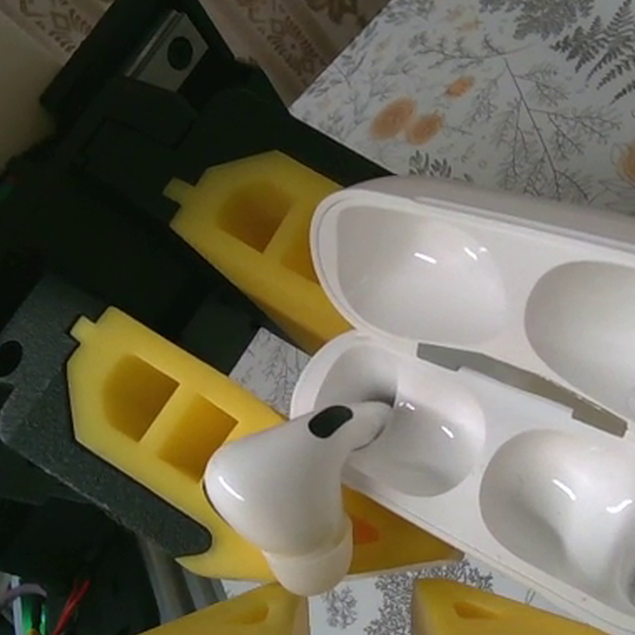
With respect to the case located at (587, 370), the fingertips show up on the left side of the frame.
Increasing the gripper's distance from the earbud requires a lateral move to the right.
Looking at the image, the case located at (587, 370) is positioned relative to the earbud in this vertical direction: up.
